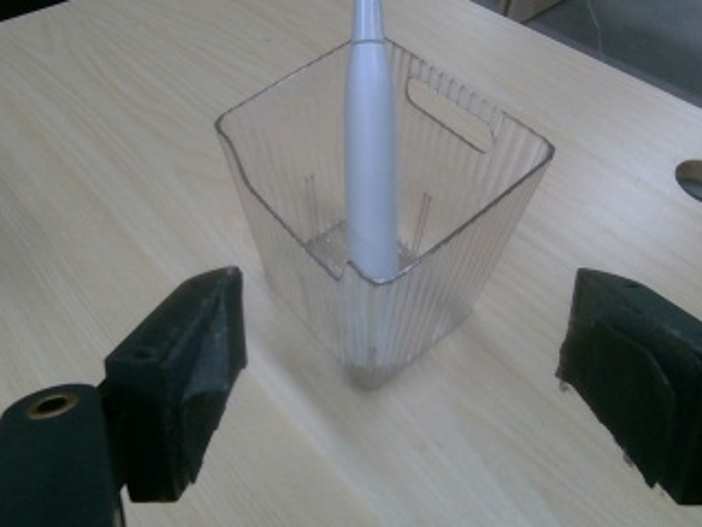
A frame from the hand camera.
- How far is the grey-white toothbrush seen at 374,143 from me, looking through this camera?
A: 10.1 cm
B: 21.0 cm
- B
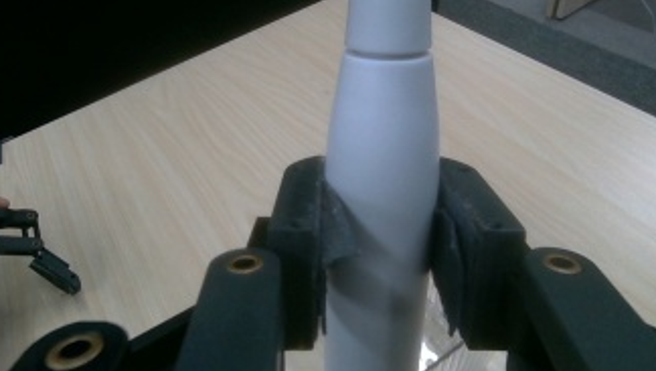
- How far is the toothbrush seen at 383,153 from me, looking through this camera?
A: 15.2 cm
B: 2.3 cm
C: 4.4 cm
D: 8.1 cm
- D
